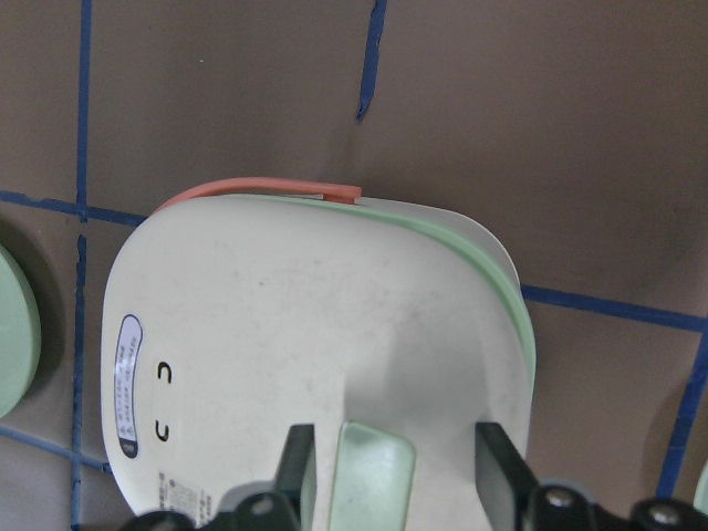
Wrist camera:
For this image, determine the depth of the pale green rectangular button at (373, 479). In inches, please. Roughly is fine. The pale green rectangular button at (373, 479) sits about 7 inches away.
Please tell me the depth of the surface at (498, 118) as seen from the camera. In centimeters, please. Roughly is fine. Somewhere near 33 centimeters.
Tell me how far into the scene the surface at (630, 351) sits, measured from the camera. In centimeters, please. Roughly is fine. Roughly 33 centimeters.
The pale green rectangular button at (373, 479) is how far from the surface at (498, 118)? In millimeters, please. It comes to 243 millimeters.
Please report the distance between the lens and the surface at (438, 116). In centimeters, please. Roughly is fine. Approximately 34 centimeters.
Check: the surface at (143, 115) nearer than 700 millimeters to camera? yes
